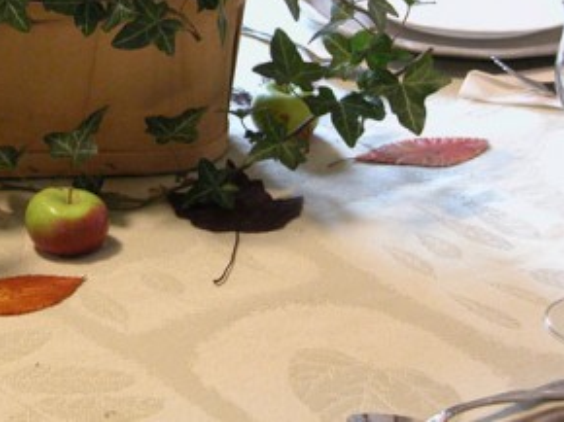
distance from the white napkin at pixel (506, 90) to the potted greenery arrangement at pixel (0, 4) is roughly 0.5 m
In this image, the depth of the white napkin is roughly 1.9 m.
